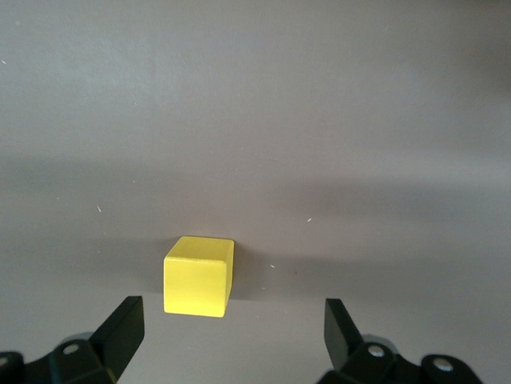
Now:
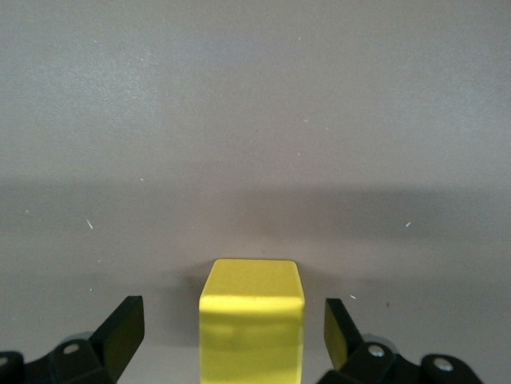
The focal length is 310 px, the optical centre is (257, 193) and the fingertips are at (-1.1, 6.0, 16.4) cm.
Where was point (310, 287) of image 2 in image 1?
[242, 259]
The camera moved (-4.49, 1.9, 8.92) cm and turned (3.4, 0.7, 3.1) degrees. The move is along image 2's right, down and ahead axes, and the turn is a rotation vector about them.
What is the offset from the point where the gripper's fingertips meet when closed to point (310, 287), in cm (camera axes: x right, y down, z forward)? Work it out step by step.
Match in image 1: (242, 259)
Lens distortion: small
With the camera's turn undone = (242, 259) rotated by (-3.4, -0.7, -3.1) degrees = (242, 279)
Disparity in x = 242 - 310 = -68 px
Pixels from centre = 242 - 257 = -15 px
Depth = (focal length * move right - pixels from centre * move ahead) / disparity = (310 * (-4.49) - (-15) * 8.92) / (-68) = (-1391.9 - (-133.8)) / (-68) = -1258.1 / (-68) = 18.5 cm
Right of the camera = (x - centre x) * depth / focal length = (310 - 257) * 18.5 / 310 = 3.2 cm
Down from the camera = (y - centre y) * depth / focal length = (287 - 193) * 18.5 / 310 = 5.6 cm
From the fingertips = (right, down, depth) - fingertips = (3.2, 5.6, 18.5) - (-1.1, 6.0, 16.4) = (4.3, -0.4, 2.1) cm
Is that point where the fingertips would close? no
